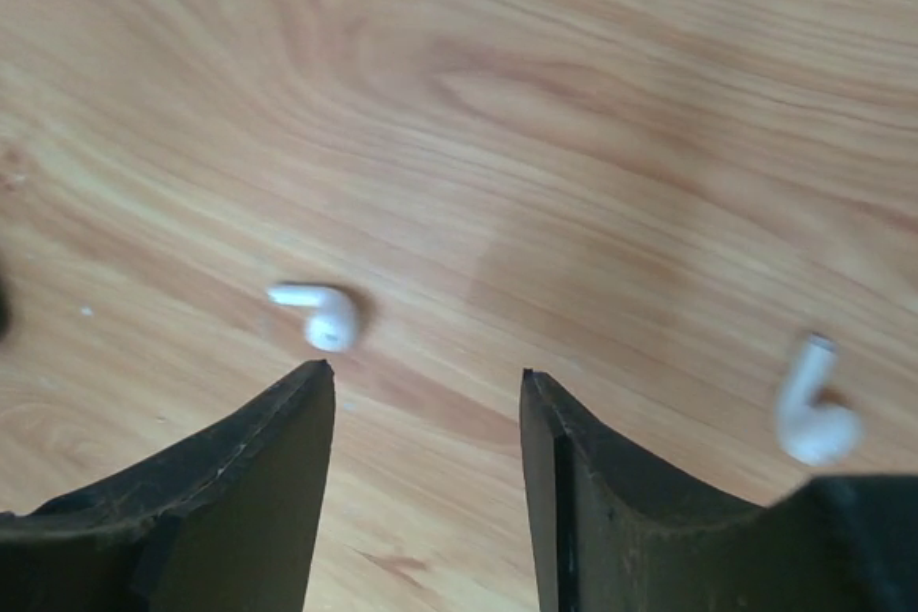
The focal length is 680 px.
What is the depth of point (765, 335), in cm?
17.6
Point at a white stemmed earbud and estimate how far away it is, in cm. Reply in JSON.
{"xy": [333, 322], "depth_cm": 20.3}
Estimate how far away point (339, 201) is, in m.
0.201
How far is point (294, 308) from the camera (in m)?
0.216
